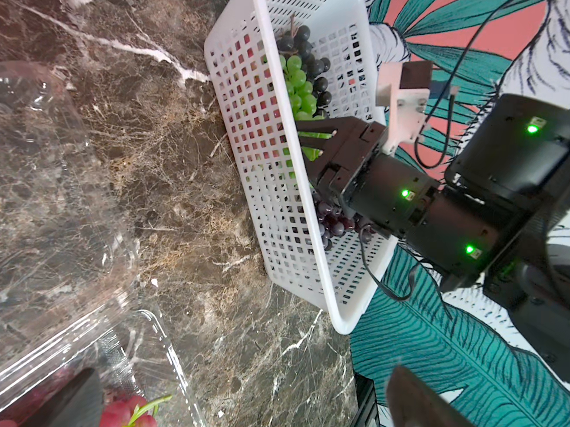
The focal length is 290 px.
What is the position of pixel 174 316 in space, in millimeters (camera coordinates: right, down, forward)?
(-103, 89, 257)

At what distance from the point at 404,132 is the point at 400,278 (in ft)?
1.20

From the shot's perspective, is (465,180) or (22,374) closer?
(22,374)

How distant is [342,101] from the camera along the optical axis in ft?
1.48

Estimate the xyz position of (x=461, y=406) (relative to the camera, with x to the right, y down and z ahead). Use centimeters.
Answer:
(30.4, 32.0, 56.5)

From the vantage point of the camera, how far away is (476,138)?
0.22m

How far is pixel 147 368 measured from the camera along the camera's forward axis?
0.23m

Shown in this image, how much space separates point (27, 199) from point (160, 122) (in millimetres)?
126

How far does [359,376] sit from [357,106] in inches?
20.59

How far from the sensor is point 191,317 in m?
0.27

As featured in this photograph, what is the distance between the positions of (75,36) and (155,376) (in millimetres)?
264

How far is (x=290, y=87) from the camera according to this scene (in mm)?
367

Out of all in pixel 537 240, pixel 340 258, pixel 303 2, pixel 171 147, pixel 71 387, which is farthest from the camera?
pixel 340 258

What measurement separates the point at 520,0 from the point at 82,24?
1.701 ft

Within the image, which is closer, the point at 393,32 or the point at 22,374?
the point at 22,374

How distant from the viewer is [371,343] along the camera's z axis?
24.95 inches

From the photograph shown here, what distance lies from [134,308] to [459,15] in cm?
55.2

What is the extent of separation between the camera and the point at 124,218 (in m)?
0.22

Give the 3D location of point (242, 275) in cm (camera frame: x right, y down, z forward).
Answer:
(-5.2, 6.8, 33.7)

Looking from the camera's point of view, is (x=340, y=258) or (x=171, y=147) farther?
(x=340, y=258)

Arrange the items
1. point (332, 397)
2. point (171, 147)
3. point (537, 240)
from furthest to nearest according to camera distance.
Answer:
point (332, 397) → point (171, 147) → point (537, 240)

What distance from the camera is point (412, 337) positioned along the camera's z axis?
0.58 metres

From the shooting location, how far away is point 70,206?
19.0 cm
